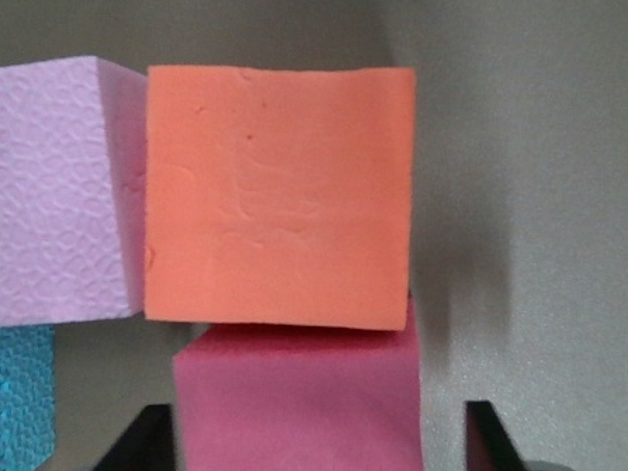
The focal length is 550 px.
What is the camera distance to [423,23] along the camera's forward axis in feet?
0.562

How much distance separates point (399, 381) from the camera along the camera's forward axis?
119mm

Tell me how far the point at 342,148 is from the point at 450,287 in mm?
79

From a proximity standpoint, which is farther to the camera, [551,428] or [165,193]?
[551,428]

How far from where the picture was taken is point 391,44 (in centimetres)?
17.4

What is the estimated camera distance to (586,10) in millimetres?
164

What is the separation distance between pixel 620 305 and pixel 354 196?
4.29 inches

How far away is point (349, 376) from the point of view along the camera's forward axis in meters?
0.121

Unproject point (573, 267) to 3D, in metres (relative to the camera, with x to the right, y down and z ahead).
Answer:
(0.085, 0.011, 0.172)

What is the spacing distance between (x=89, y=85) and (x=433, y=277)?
11.6cm

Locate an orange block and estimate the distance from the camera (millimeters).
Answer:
[276,193], 123 millimeters

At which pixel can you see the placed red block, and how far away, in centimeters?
[297,439], 12.3 centimeters

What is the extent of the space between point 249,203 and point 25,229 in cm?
5.1

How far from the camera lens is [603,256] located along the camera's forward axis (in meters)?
0.170

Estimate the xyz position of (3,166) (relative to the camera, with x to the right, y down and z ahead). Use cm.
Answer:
(-7.0, -1.6, 12.7)

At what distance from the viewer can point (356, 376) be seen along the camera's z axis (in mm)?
120

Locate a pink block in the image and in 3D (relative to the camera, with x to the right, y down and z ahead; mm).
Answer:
(9, 200), at (-68, -8, 127)

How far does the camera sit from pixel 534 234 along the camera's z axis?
6.81 inches

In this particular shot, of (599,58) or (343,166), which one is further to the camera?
(599,58)
